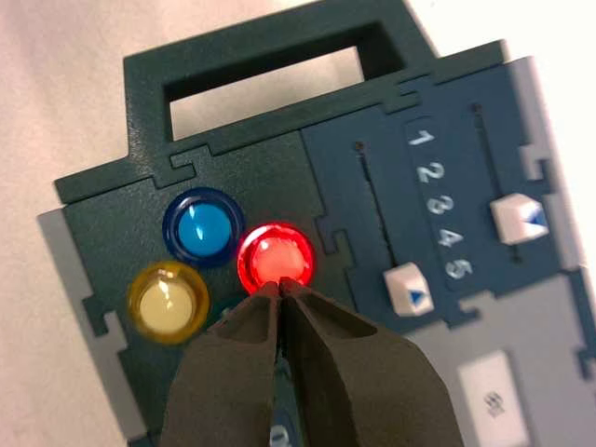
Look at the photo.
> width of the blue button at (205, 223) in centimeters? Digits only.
2.1
